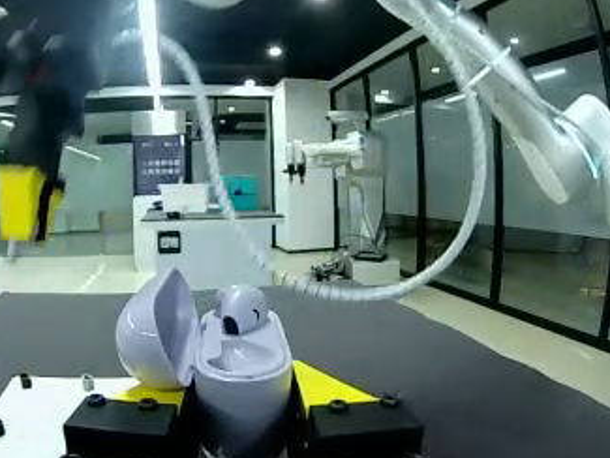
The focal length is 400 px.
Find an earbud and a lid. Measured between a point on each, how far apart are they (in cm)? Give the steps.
Earbud: pixel (243, 303), depth ≈ 10.8 cm
Lid: pixel (160, 318), depth ≈ 9.5 cm
Offset across the image ≈ 2.0 cm
Depth offset = 10.8 - 9.5 = 1.3 cm
Total distance = √(offset across the image² + depth offset²) = √(2.0² + 1.3²) = 2.4 cm
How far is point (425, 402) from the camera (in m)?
0.281
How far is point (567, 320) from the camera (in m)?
1.861
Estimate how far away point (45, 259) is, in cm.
429.8
